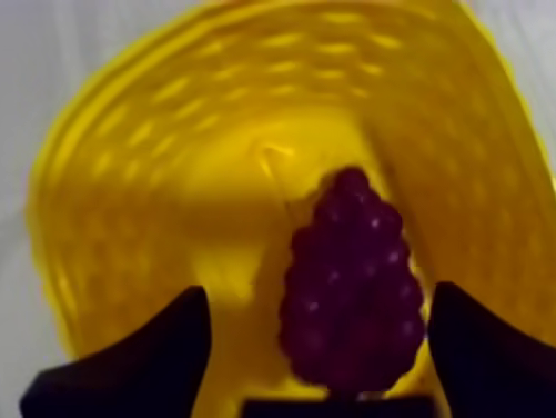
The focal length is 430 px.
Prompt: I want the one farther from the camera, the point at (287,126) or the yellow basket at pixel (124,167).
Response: The point at (287,126)

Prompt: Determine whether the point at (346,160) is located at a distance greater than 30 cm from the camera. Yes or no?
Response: No

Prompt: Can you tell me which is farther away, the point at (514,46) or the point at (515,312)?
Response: The point at (514,46)

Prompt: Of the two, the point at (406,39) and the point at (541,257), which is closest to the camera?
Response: The point at (541,257)

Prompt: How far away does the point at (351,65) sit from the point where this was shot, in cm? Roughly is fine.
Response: 20 cm

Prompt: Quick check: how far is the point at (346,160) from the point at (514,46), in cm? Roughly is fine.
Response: 14 cm

